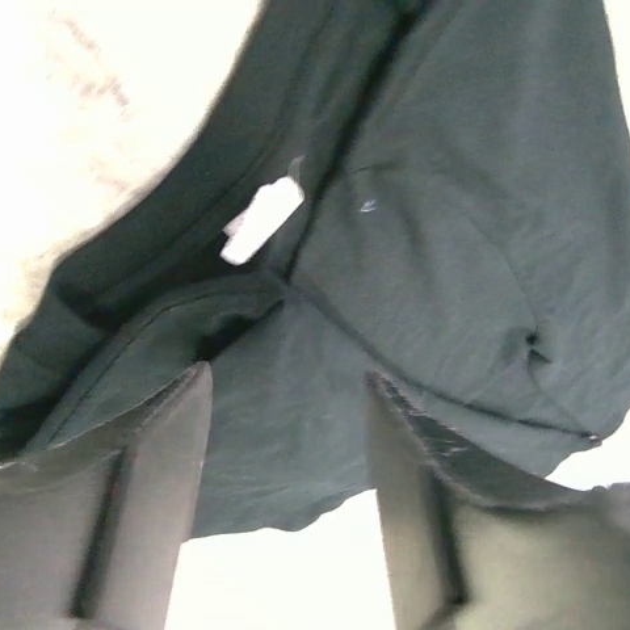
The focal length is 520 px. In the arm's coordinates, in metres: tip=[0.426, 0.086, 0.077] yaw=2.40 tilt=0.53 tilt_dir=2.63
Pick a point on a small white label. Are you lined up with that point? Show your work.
Small white label: pixel (277, 200)
Spot straight below the gripper: (207, 262)
Error right in the picture ≈ 0.024 m
Error up in the picture ≈ 0.025 m
Picture right, in the arm's axes = (cos(yaw), sin(yaw)) = (cos(2.40), sin(2.40)) = (-0.737, 0.675)
Picture up, in the arm's axes = (-sin(yaw), cos(yaw)) = (-0.675, -0.737)
Move = error right × picture right + error up × picture up = 0.024 × (-0.737, 0.675) + 0.025 × (-0.675, -0.737) = (-0.035, -0.002) m
Target = tip + move = (0.426, 0.086) + (-0.035, -0.002) = (0.391, 0.084) m
Distance to move = √((-0.035)² + (-0.002)²) = 0.035 m
Lined up (within 0.02 m)? 0.035 ≥ 0.02, so no
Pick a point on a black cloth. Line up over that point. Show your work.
Black cloth: pixel (463, 255)
Spot straight below the gripper: (207, 262)
Error right in the picture ≈ 0.131 m
Error up in the picture ≈ -0.040 m
Picture right, in the arm's axes = (cos(yaw), sin(yaw)) = (cos(2.40), sin(2.40)) = (-0.737, 0.675)
Picture up, in the arm's axes = (-sin(yaw), cos(yaw)) = (-0.675, -0.737)
Move = error right × picture right + error up × picture up = 0.131 × (-0.737, 0.675) + (-0.040) × (-0.675, -0.737) = (-0.070, 0.118) m
Target = tip + move = (0.426, 0.086) + (-0.070, 0.118) = (0.356, 0.204) m
Distance to move = √((-0.070)² + 0.118²) = 0.137 m
Already lined up (within 0.02 m)? 0.137 ≥ 0.02, so no
